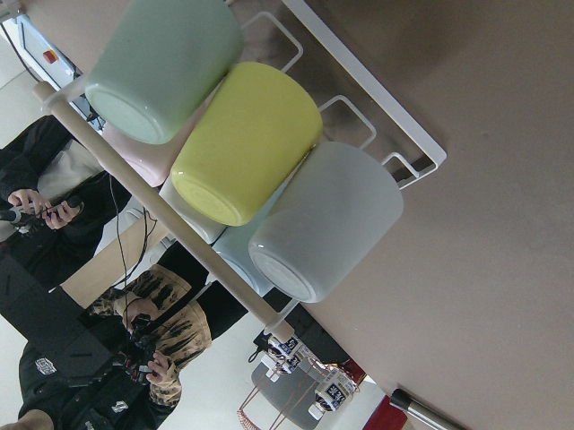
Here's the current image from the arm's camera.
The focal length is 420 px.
### Depth to pixel x=201, y=94, please. Measure in millimetres.
253 mm

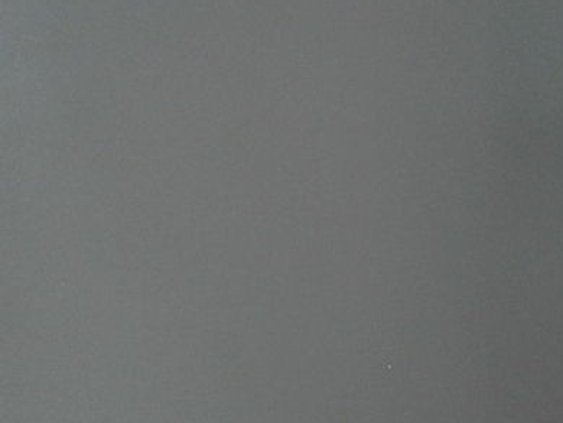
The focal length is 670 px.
### Depth to pixel x=168, y=218, please. Measure in millimetres.
372 mm

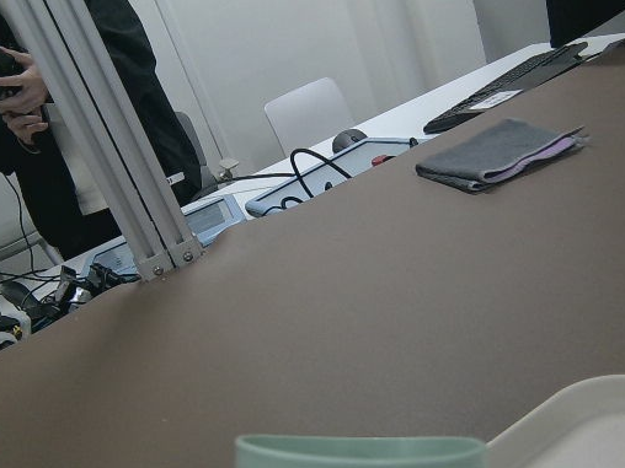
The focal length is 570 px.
### Depth to pixel x=321, y=283, please. Measure in millimetres.
451 mm

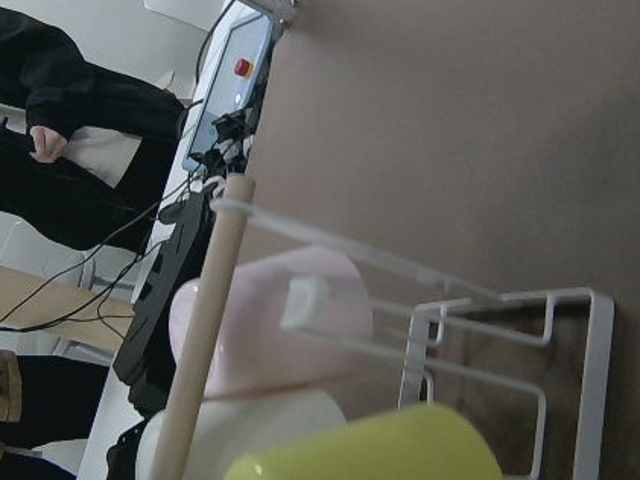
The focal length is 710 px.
### Depth to pixel x=541, y=146, please. Measure in millimetres.
405 mm

